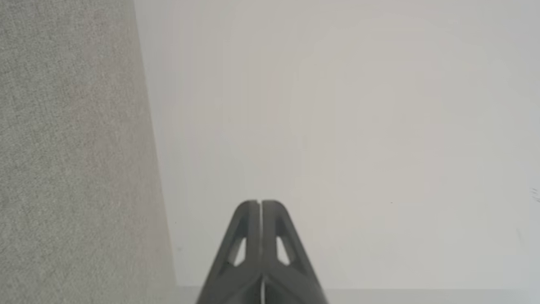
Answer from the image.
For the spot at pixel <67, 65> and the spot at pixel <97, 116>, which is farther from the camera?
The spot at pixel <97, 116>.
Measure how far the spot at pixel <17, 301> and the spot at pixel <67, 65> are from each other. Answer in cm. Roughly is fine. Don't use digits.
Fourteen centimetres.
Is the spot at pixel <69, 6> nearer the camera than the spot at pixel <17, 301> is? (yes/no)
No.
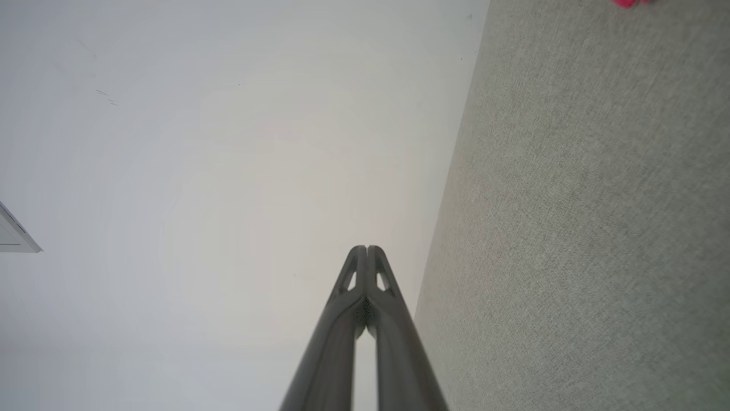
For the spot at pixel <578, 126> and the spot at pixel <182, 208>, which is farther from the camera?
The spot at pixel <182, 208>.
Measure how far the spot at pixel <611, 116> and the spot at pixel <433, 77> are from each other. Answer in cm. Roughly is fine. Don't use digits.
Forty centimetres.
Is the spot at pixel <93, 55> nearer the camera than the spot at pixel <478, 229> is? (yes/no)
No.
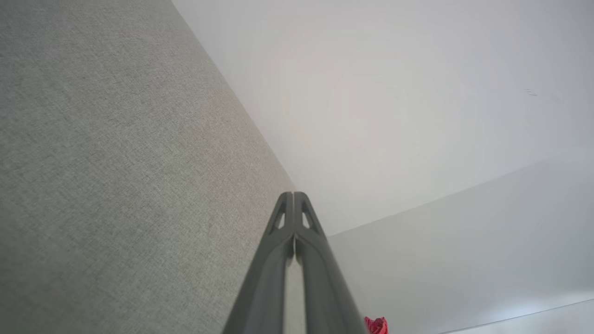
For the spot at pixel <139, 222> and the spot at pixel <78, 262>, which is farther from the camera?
The spot at pixel <139, 222>.
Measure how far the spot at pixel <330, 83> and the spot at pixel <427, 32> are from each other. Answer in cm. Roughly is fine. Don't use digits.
Twenty-five centimetres.
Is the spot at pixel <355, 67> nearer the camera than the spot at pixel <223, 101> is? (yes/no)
No.
